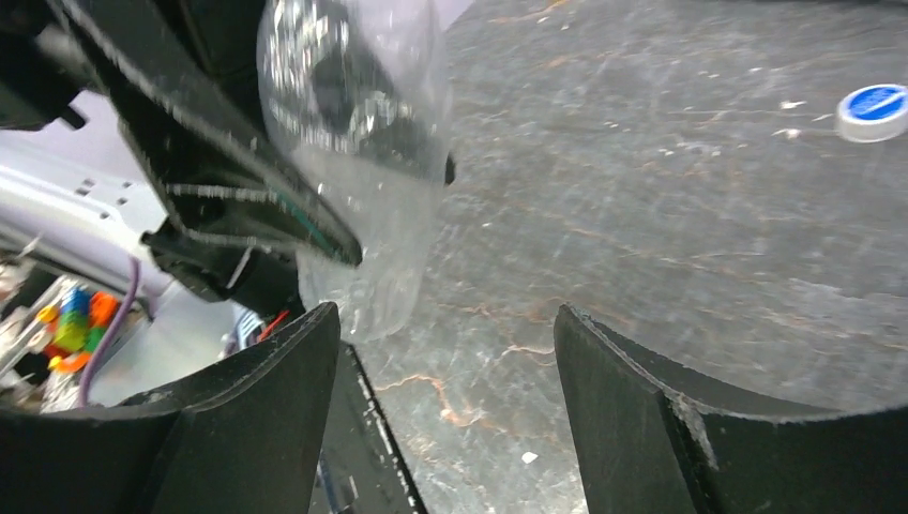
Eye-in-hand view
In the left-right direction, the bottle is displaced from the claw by 2.7 cm left.
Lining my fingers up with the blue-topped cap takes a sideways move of 23.0 cm right.
